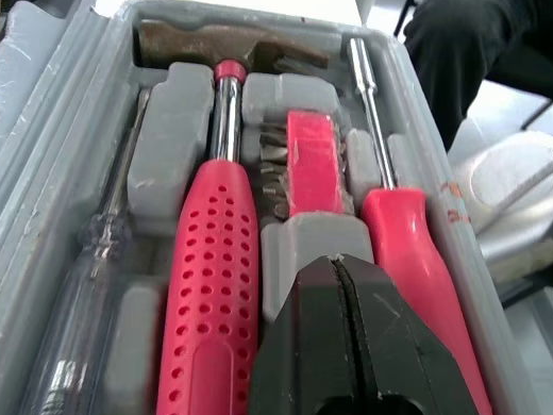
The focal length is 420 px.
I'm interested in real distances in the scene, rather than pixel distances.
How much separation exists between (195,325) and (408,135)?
0.103 metres

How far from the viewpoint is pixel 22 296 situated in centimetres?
9.2

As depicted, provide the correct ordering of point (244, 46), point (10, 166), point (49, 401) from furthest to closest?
point (244, 46) > point (10, 166) > point (49, 401)

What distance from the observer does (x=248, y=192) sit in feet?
0.408

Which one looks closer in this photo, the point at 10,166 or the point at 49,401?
the point at 49,401

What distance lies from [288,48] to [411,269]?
0.107m

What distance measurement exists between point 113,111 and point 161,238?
49 millimetres

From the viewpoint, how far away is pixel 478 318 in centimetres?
10.4

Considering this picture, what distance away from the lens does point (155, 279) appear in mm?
108

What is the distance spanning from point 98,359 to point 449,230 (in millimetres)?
98

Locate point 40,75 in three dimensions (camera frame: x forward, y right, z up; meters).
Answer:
(0.139, -0.075, 0.042)

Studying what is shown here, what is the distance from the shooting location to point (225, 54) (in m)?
0.165

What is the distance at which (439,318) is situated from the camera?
98 millimetres

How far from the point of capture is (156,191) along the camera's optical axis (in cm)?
11.9

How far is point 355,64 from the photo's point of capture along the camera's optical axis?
0.574 ft

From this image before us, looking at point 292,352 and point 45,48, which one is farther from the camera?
point 45,48

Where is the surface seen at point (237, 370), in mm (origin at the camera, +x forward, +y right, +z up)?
(89, -8, -35)

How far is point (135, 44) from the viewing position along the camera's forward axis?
0.165m

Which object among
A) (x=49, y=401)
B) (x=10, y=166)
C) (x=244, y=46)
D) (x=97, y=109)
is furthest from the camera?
(x=244, y=46)

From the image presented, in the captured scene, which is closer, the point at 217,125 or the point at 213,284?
the point at 213,284

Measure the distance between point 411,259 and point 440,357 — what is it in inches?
1.99

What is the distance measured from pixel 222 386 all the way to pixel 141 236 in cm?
4.8

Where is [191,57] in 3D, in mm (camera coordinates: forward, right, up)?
(165, -32, 57)
